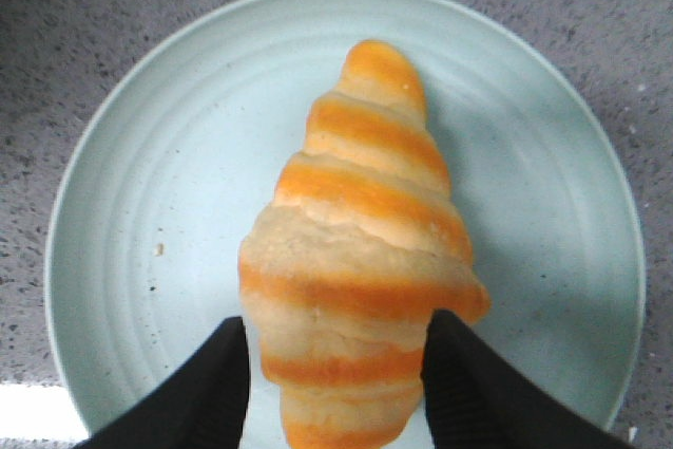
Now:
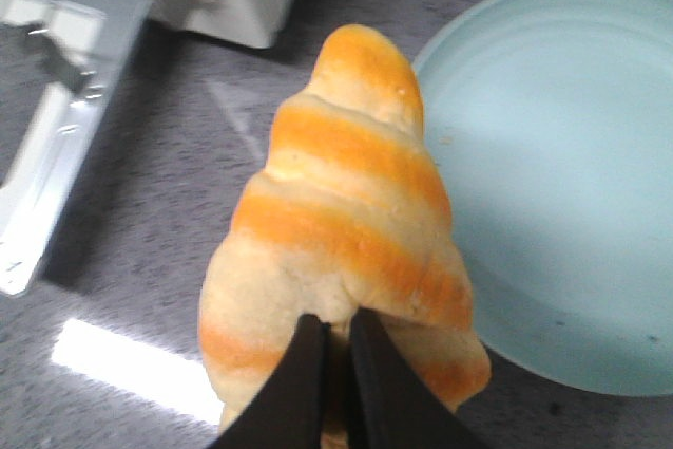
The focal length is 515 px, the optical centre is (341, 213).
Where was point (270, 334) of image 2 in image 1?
moved
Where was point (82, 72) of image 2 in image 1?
out of view
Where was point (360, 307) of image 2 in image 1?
moved
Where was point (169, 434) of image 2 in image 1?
out of view
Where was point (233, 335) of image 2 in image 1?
moved
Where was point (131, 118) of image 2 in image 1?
out of view
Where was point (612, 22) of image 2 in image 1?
[327, 50]
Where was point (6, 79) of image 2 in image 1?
out of view
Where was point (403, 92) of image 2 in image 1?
moved
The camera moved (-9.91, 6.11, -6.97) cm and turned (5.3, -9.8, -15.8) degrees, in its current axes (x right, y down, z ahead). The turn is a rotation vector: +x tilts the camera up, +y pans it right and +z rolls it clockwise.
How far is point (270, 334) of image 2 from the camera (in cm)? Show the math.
Same point in image 1: it moved, so can't triangulate
Estimated depth: about 11.5 cm
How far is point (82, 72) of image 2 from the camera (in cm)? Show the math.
Same point in image 1: out of view, so can't triangulate
Estimated depth: about 26.0 cm
